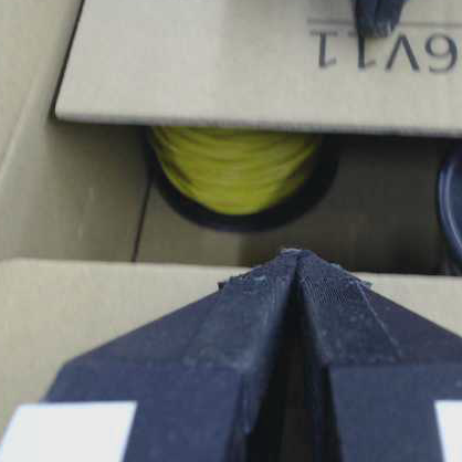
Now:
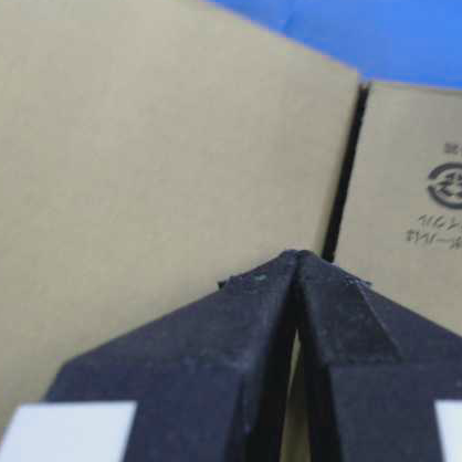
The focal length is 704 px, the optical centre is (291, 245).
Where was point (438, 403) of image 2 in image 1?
on the gripper
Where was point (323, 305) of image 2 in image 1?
on the gripper
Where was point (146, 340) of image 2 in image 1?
on the gripper
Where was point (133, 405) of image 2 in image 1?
on the gripper
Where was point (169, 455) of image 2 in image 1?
on the gripper
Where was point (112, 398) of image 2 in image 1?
on the gripper
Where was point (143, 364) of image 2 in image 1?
on the gripper
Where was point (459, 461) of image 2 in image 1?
on the gripper
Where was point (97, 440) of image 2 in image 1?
on the gripper
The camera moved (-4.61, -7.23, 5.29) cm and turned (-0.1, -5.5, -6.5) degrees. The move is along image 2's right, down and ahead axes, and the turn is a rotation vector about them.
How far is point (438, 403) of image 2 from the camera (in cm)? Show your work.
Match in image 1: it moves with the camera, so can't triangulate
Depth by eye ≈ 7.2 cm
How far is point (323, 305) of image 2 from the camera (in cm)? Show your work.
Match in image 1: it moves with the camera, so can't triangulate
Depth by eye ≈ 10.7 cm
